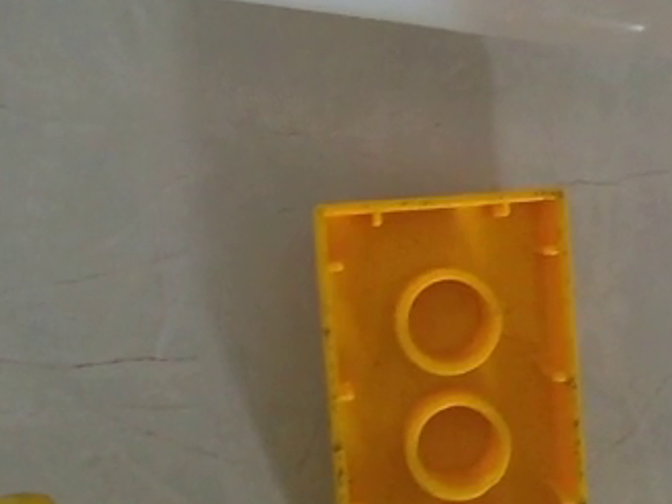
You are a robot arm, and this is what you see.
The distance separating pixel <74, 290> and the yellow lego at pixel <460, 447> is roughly 5.6 cm.
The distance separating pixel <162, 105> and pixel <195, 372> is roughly 3.7 cm.
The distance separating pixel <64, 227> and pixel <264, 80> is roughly 3.4 cm.
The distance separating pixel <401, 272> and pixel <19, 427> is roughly 5.7 cm.
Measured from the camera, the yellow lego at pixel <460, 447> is 10.3 cm away.
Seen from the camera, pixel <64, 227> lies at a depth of 11.3 cm.
